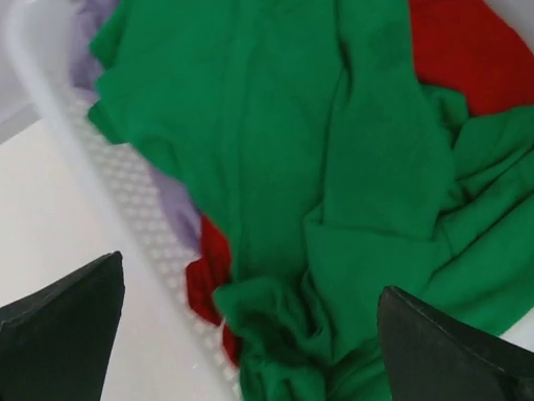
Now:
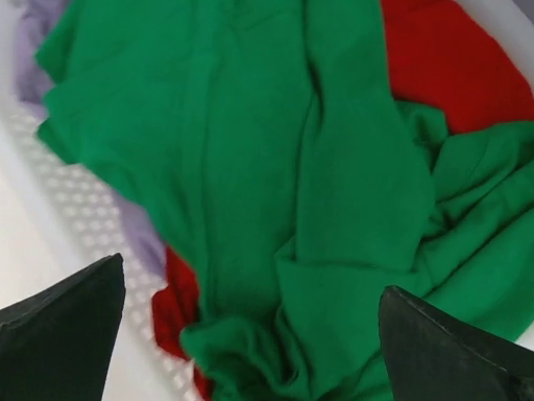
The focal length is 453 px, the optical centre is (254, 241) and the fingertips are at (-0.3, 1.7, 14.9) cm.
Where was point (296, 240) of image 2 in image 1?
[324, 206]
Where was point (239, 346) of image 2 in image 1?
[268, 303]
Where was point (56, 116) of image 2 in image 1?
[106, 98]
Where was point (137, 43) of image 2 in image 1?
[182, 30]
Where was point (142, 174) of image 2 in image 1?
[183, 147]
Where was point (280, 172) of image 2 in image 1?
[310, 145]
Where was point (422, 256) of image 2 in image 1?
[441, 227]
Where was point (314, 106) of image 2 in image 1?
[343, 81]
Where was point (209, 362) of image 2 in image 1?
[238, 321]
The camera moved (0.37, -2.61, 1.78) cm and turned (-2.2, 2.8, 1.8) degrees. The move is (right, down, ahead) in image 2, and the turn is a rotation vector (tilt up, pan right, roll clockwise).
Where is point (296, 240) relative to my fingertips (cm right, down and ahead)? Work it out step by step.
Match in image 1: (324, 206)
Lens distortion: small
With the camera's turn undone = (324, 206) rotated by (2.2, -2.8, -1.8) degrees = (300, 187)
Shift in y = 187 - 240 = -53 px
Pixels from centre = 187 - 241 = -54 px
Depth = (focal length * move down - pixels from centre * move ahead) / shift = (453 * (-2.61) - (-54) * 1.78) / (-53) = (-1182.33 - (-96.12)) / (-53) = -1086.21 / (-53) = 20.5 cm
Right of the camera = (x - centre x) * depth / focal length = (296 - 254) * 20.5 / 453 = 1.9 cm
Down from the camera = (y - centre y) * depth / focal length = (240 - 241) * 20.5 / 453 = 0.0 cm
Offset = (right, down, depth) - fingertips = (1.9, 0.0, 20.5) - (-0.3, 1.7, 14.9) = (2.2, -1.7, 5.6) cm
Would the fingertips close on that exact spot? no
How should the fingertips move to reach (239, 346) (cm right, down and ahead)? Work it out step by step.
Match in image 1: (268, 303)
Lens distortion: small
With the camera's turn undone = (268, 303) rotated by (2.2, -2.8, -1.8) degrees = (248, 285)
Shift in y = 285 - 346 = -61 px
Pixels from centre = 285 - 241 = 44 px
Depth = (focal length * move down - pixels from centre * move ahead) / shift = (453 * (-2.61) - 44 * 1.78) / (-61) = (-1182.33 - 78.32) / (-61) = -1260.65 / (-61) = 20.7 cm
Right of the camera = (x - centre x) * depth / focal length = (239 - 254) * 20.7 / 453 = -0.7 cm
Down from the camera = (y - centre y) * depth / focal length = (346 - 241) * 20.7 / 453 = 4.8 cm
Offset = (right, down, depth) - fingertips = (-0.7, 4.8, 20.7) - (-0.3, 1.7, 14.9) = (-0.4, 3.1, 5.8) cm
Would the fingertips close on that exact spot? no
